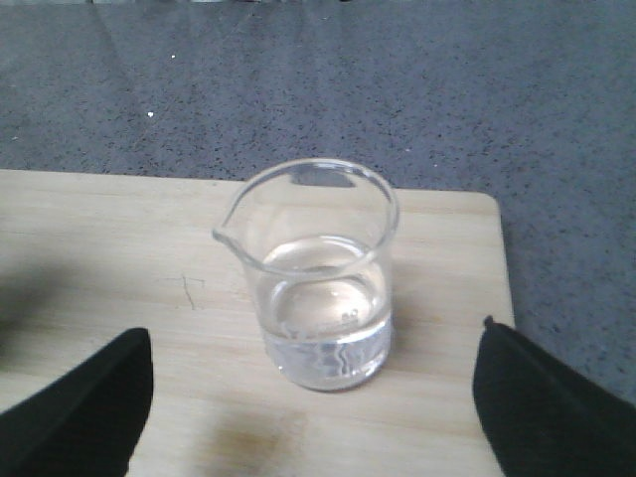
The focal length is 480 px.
- Of the spot at pixel [571, 260] and the spot at pixel [462, 59], which sits deeper in the scene?
A: the spot at pixel [571, 260]
B: the spot at pixel [462, 59]
- B
- From the camera's point of view, how much farther is the spot at pixel [464, 135] than the spot at pixel [225, 443]?
A: 153 millimetres
B: 82 millimetres
C: 287 millimetres
- A
- The spot at pixel [511, 434] or the spot at pixel [445, 93]: which one is farther away from the camera?
A: the spot at pixel [511, 434]
B: the spot at pixel [445, 93]
- B
- what is distance of the spot at pixel [556, 239] to the camera
A: 394 millimetres
B: 674 millimetres
C: 230 millimetres
D: 1152 millimetres
- C
